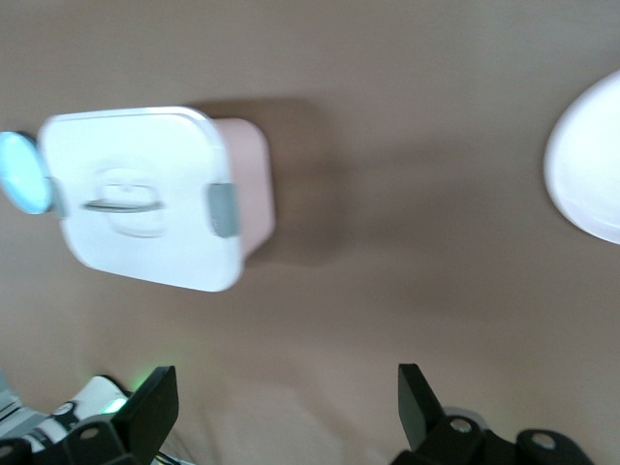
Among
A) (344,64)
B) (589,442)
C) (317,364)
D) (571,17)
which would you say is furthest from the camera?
(317,364)

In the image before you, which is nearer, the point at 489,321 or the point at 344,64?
the point at 344,64

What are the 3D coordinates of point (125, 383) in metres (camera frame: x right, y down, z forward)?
(-0.499, 0.398, 0.993)

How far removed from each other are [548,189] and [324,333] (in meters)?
0.397

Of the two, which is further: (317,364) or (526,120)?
(317,364)

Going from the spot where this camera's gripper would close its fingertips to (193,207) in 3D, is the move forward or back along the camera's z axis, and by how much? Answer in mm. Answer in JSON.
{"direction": "forward", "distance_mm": 294}

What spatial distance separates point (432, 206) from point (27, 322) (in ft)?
4.051

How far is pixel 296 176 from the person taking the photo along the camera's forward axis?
0.559m

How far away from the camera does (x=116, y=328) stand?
91.7 centimetres

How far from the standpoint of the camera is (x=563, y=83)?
0.387 m

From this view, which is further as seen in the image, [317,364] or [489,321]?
[317,364]

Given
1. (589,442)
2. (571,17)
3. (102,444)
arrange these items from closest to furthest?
(102,444)
(571,17)
(589,442)

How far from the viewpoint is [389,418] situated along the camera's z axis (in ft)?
2.106

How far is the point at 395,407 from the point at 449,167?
1.347ft

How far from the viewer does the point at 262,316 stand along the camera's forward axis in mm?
689

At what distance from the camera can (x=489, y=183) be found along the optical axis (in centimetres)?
45.0

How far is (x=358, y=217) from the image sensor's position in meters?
0.539

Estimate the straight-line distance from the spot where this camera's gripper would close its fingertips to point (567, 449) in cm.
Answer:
10.3

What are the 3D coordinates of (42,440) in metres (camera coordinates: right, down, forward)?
(-0.606, 0.462, 0.834)

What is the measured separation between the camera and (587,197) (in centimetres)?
40.7

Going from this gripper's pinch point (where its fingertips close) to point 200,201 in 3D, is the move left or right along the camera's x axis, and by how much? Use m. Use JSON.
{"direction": "left", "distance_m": 0.124}

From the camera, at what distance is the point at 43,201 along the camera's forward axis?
832mm

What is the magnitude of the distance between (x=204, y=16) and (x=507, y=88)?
417 mm

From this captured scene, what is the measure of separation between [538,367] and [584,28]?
1.336ft

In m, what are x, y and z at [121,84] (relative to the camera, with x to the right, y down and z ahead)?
(-0.328, -0.257, 0.639)

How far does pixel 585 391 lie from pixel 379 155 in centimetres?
41.0

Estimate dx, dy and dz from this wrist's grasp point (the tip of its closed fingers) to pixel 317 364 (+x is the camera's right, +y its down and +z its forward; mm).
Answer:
(19, 175, 508)
